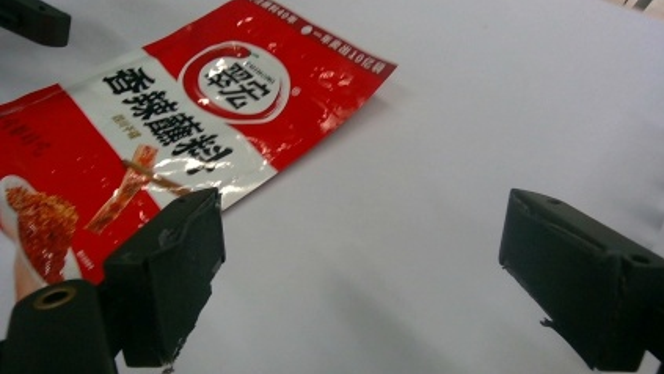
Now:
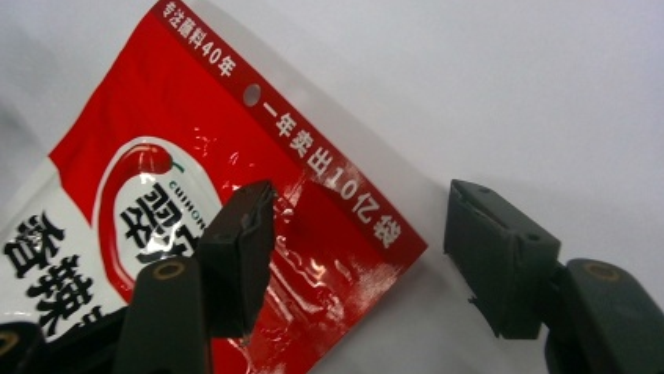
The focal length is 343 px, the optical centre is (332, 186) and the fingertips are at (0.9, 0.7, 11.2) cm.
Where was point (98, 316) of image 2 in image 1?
[182, 116]
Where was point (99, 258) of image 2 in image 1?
[184, 93]
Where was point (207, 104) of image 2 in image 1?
[278, 32]
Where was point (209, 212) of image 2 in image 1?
[275, 74]
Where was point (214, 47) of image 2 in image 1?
[284, 12]
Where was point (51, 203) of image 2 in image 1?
[144, 66]
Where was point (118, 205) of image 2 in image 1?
[204, 70]
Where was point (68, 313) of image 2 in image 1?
[159, 113]
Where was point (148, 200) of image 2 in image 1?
[228, 69]
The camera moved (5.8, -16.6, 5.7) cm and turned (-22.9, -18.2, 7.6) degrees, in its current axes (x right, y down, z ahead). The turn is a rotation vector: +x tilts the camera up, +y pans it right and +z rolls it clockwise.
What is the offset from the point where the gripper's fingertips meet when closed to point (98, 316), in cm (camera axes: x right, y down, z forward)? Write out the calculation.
Same point in image 1: (182, 116)
Lens distortion: small
Without the rotation = (182, 116) rotated by (22.9, 18.2, -7.6) degrees = (269, -18)
Parallax in y = -18 − 316 = -334 px
Pixels from centre = -18 − 186 = -204 px
Depth = (focal length × move down − pixels from centre × move ahead) ÷ parallax = (343 × (-16.6) − (-204) × 5.7) ÷ (-334) = (-5693.8 − (-1162.8)) ÷ (-334) = -4531 ÷ (-334) = 13.6 cm
Right of the camera = (x − centre x) × depth ÷ focal length = (98 − 332) × 13.6 ÷ 343 = -9.3 cm
Down from the camera = (y − centre y) × depth ÷ focal length = (316 − 186) × 13.6 ÷ 343 = 5.2 cm
From the fingertips = (right, down, depth) − fingertips = (-9.3, 5.2, 13.6) − (0.9, 0.7, 11.2) = (-10.2, 4.5, 2.4) cm
Would closing now pinch that exact spot? no
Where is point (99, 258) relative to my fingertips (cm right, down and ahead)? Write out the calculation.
Same point in image 1: (184, 93)
Lens distortion: small
Without the rotation = (184, 93) rotated by (22.9, 18.2, -7.6) degrees = (264, -47)
Parallax in y = -47 − 258 = -305 px
Pixels from centre = -47 − 186 = -233 px
Depth = (focal length × move down − pixels from centre × move ahead) ÷ parallax = (343 × (-16.6) − (-233) × 5.7) ÷ (-305) = (-5693.8 − (-1328.1)) ÷ (-305) = -4365.7 ÷ (-305) = 14.3 cm
Right of the camera = (x − centre x) × depth ÷ focal length = (99 − 332) × 14.3 ÷ 343 = -9.7 cm
Down from the camera = (y − centre y) × depth ÷ focal length = (258 − 186) × 14.3 ÷ 343 = 3.0 cm
From the fingertips = (right, down, depth) − fingertips = (-9.7, 3.0, 14.3) − (0.9, 0.7, 11.2) = (-10.6, 2.3, 3.1) cm
Would closing now pinch that exact spot? no
